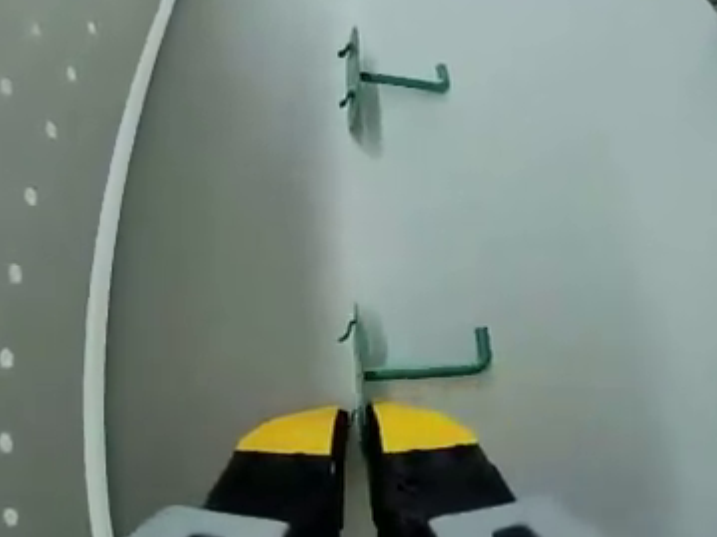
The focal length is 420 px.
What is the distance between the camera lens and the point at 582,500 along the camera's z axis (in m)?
0.113

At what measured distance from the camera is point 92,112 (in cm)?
13.6

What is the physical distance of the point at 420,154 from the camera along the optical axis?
0.497 ft

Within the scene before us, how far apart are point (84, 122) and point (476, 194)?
15.2 cm

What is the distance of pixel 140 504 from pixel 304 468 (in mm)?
93

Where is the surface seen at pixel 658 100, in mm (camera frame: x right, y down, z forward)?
(142, -73, 150)

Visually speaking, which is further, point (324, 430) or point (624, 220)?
point (624, 220)

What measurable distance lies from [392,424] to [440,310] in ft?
0.161

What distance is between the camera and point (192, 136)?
16.2 cm

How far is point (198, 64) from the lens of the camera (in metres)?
0.175

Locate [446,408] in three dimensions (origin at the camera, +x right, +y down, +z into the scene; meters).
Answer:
(0.028, 0.045, 0.127)

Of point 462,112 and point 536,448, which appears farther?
point 462,112

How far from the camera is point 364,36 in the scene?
170 millimetres

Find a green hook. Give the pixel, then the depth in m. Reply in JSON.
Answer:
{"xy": [422, 372], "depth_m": 0.129}

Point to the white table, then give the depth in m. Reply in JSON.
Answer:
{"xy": [586, 160], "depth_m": 0.145}

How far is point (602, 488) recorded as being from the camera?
0.372 ft

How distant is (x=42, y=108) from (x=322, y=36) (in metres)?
0.126

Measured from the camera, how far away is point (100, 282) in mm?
142

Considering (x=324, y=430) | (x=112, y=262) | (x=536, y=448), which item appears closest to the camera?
(x=324, y=430)
